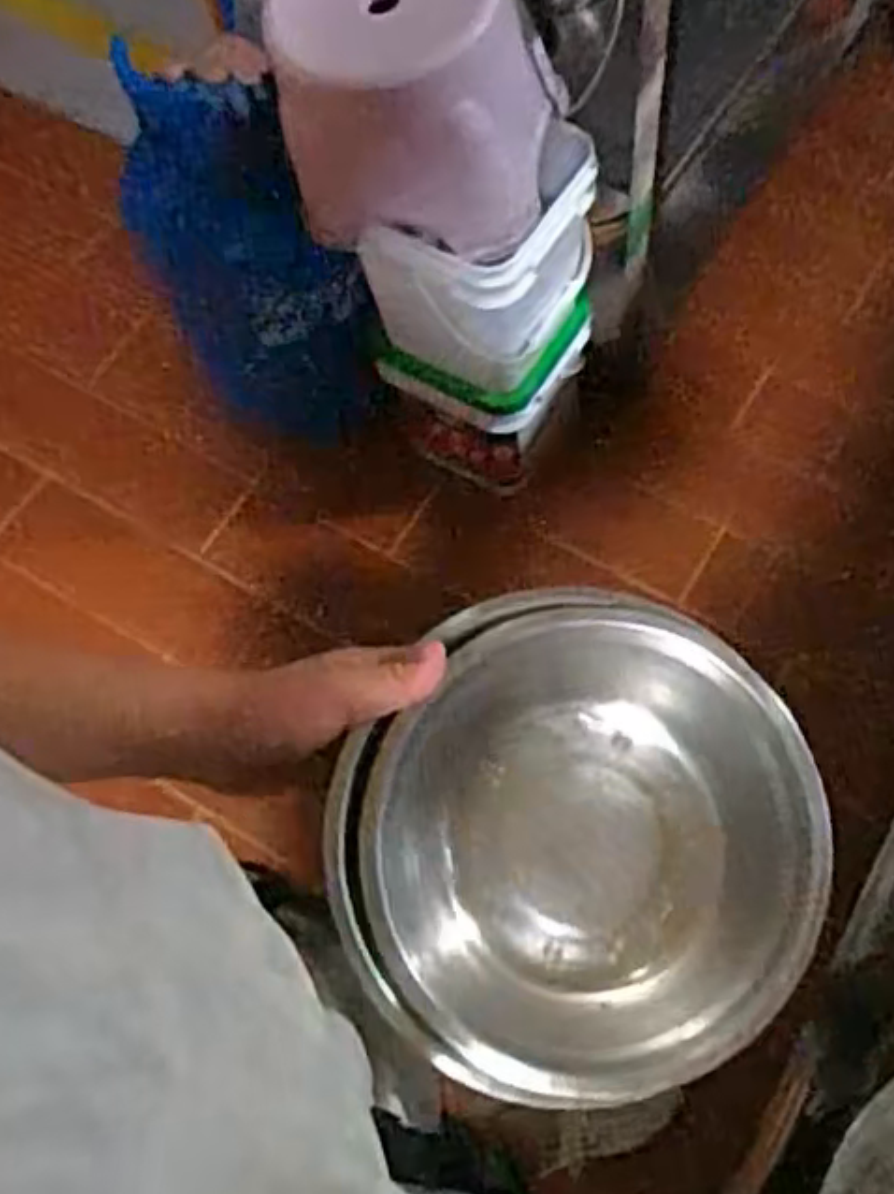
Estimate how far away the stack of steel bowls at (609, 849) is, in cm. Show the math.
Edges: (575, 589), (575, 1110)
True span ≈ 28.2 cm
Span in pixels = 1110 − 589 = 521 px
Focal length ≈ 1100 px
Distance from the camera = focal length × true span ÷ span in pixels = 1100 × 28.2 ÷ 521 = 59.5 cm
